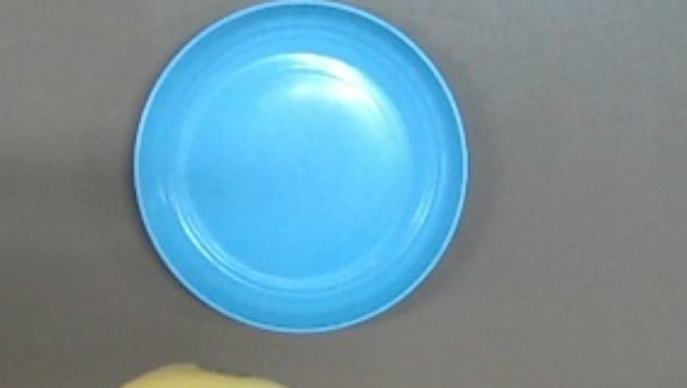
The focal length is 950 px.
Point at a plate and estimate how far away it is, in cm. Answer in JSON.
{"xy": [300, 137], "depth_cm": 56.9}
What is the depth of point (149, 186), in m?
0.57
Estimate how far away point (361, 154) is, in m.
0.57
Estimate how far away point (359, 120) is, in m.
0.56
